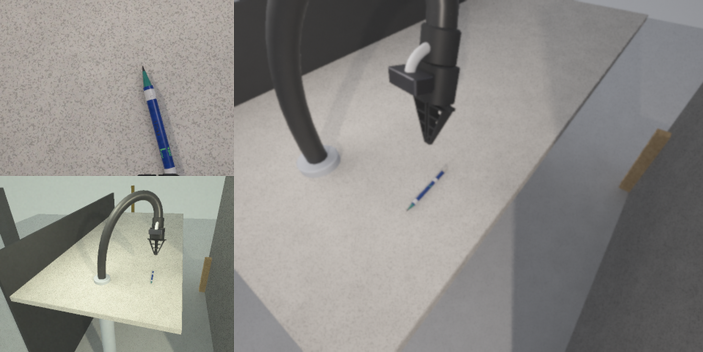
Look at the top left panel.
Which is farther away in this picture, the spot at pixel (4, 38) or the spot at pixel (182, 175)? The spot at pixel (4, 38)
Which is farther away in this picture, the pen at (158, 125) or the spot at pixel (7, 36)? The spot at pixel (7, 36)
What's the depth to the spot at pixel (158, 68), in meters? ~0.250 m
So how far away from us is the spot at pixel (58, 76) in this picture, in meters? ~0.260 m
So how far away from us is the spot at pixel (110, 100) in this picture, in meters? ~0.250 m
